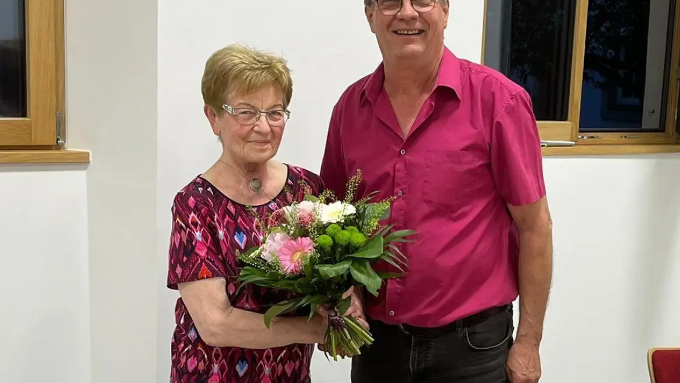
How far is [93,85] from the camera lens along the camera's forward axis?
2.45 meters

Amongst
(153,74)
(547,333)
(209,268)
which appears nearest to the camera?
(209,268)

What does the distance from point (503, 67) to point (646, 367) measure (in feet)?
5.14

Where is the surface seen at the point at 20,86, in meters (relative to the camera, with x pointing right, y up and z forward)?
(-1.08, 0.35, 2.51)

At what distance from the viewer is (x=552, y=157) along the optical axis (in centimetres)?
307

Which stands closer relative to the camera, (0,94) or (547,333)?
(0,94)

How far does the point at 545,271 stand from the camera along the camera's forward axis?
185 centimetres

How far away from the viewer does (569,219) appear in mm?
3140

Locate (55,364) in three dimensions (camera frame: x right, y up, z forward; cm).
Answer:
(-95, -58, 249)

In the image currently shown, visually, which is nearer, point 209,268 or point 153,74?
point 209,268

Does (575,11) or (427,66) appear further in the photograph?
(575,11)

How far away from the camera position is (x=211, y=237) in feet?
5.45

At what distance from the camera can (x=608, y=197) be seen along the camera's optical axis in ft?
10.6

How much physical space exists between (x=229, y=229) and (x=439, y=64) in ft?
2.18

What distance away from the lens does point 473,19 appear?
275cm

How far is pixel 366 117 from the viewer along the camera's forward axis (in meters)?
1.92

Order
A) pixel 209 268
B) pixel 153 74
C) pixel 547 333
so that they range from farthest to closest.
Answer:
pixel 547 333 > pixel 153 74 > pixel 209 268

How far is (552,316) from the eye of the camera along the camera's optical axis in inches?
125

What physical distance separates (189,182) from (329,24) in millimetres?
709

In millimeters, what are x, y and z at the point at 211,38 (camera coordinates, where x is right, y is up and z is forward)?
(-404, 480, 2309)

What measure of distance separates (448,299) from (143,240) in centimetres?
106

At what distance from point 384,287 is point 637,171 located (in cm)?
194

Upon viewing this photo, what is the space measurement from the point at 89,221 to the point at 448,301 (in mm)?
1315
